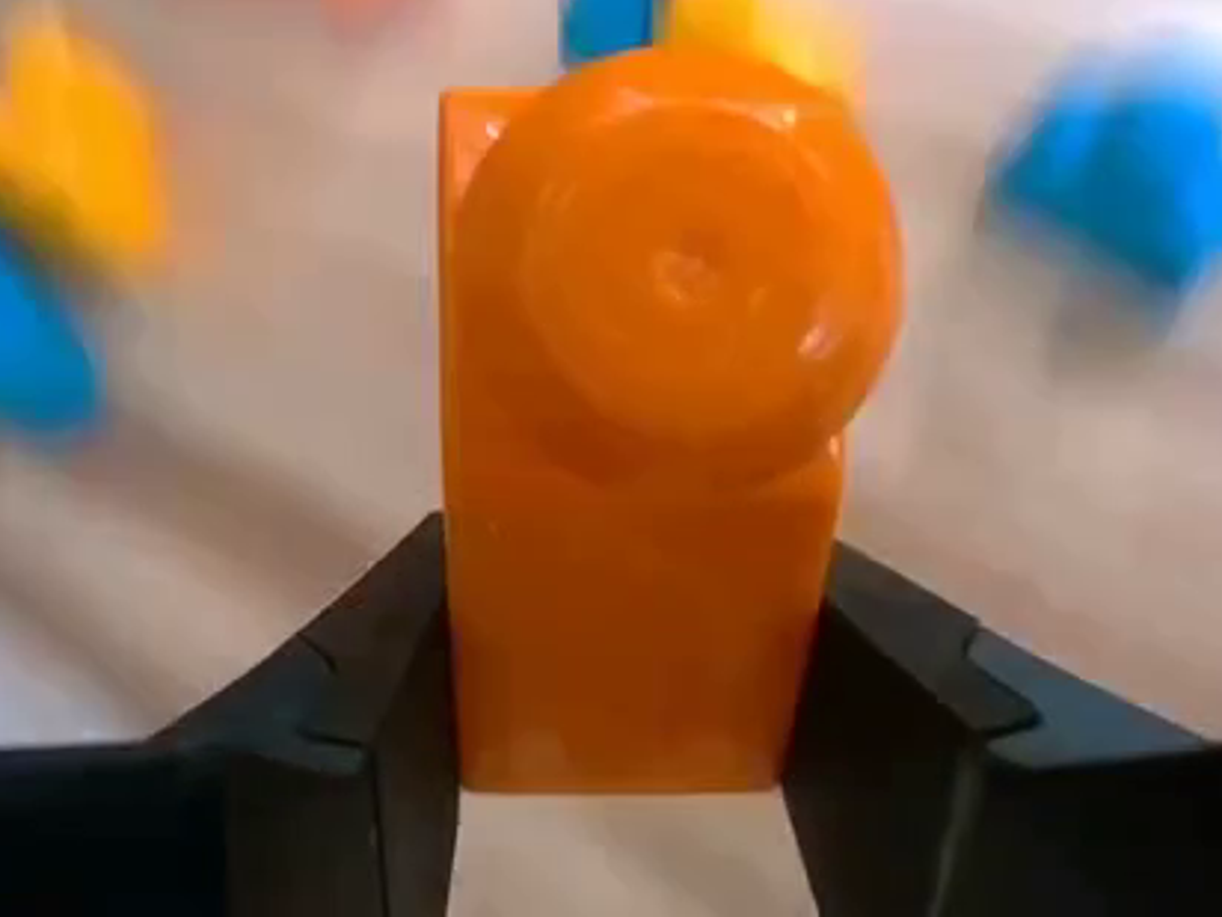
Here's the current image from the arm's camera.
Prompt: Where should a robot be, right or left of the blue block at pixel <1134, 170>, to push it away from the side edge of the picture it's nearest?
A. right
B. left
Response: A.

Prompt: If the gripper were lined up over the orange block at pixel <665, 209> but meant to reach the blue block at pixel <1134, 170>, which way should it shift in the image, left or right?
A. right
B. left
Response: A.

